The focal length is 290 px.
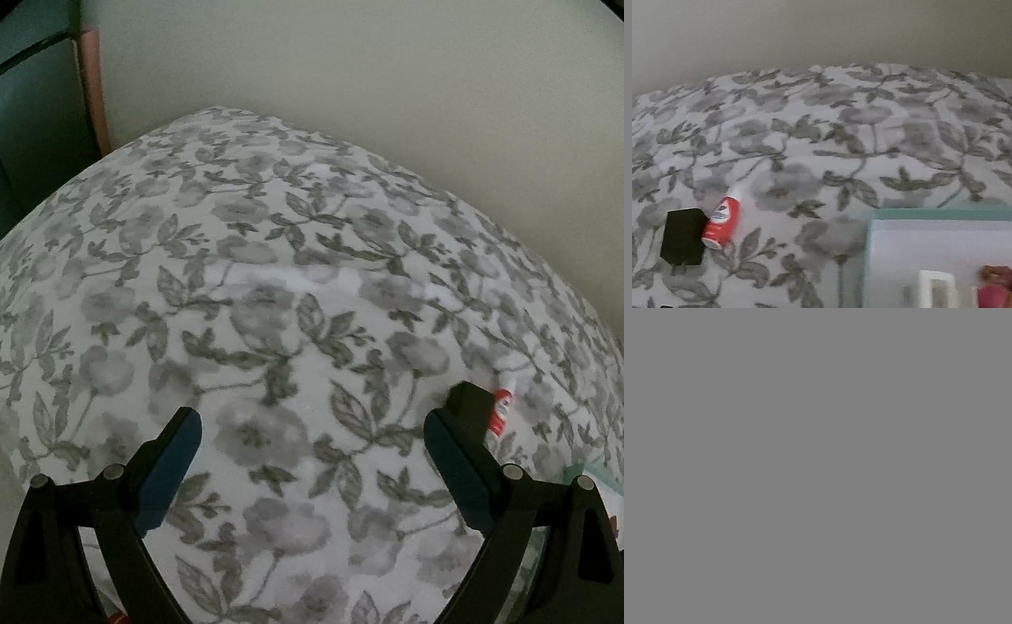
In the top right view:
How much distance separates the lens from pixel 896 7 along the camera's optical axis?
0.45m

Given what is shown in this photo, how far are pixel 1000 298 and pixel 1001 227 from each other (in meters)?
0.09

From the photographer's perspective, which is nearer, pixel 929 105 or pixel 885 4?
pixel 929 105

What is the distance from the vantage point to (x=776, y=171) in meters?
0.31

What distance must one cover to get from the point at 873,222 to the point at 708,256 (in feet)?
0.53

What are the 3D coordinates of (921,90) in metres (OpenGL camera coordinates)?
(0.148, 0.102, -0.413)

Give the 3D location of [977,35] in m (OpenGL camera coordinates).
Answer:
(0.286, 0.238, -0.449)

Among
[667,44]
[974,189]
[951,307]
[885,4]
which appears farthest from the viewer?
[667,44]

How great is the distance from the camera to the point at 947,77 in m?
0.44

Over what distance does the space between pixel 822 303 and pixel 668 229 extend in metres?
0.17

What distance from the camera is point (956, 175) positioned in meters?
0.29

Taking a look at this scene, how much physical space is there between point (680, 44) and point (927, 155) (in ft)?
1.68

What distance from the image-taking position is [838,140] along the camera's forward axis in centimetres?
34.5

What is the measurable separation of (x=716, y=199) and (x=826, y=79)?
0.858 feet

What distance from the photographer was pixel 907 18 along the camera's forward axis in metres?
0.46

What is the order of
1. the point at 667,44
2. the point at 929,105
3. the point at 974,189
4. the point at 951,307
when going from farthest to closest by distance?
the point at 667,44 > the point at 929,105 > the point at 974,189 > the point at 951,307

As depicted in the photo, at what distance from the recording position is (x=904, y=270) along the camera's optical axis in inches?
8.63

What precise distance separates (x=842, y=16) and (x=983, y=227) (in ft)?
1.33

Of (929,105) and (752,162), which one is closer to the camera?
(752,162)

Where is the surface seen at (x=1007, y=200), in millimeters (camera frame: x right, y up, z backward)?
(201, -38, -261)

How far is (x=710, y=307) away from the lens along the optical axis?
213 mm

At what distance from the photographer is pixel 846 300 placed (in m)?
0.21
